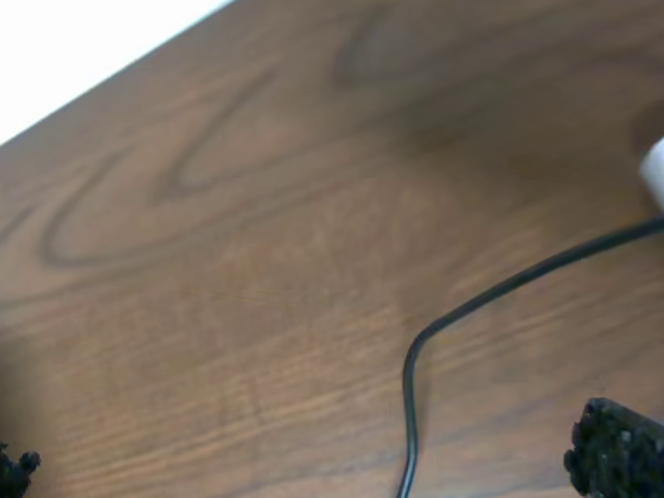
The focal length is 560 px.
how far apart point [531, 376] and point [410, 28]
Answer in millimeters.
Approx. 202 mm

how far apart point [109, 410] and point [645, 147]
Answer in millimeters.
Approx. 329 mm

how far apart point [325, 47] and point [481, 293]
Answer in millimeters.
Approx. 174 mm

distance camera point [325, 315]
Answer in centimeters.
Approx. 31.1 cm

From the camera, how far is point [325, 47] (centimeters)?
Approx. 34.7 cm

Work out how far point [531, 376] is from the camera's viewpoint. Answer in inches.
Approx. 10.9 in

